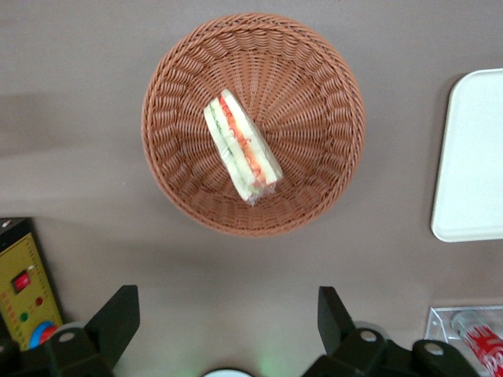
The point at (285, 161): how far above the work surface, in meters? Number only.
0.015
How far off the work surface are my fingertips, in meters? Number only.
0.321
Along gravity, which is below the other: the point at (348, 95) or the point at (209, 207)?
point at (209, 207)
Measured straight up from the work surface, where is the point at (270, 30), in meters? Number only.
0.053
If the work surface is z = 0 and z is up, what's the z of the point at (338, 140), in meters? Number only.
0.030
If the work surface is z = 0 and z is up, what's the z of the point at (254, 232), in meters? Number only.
0.056
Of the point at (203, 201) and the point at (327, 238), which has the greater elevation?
point at (203, 201)
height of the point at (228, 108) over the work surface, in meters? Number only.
0.049
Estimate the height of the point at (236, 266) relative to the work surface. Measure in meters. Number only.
0.000
